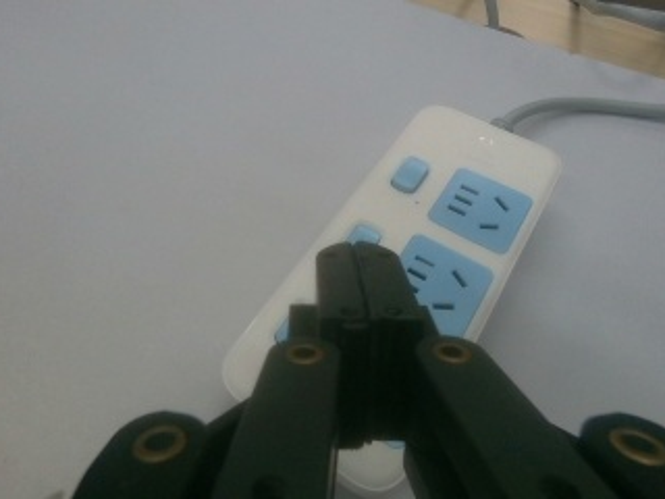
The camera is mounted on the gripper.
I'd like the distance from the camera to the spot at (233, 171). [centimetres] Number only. 23.6
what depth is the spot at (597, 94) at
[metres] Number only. 0.272
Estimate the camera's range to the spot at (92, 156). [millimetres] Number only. 239
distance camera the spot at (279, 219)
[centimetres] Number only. 22.1
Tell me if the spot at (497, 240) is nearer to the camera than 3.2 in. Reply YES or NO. NO
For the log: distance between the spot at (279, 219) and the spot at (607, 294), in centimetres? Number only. 15.2
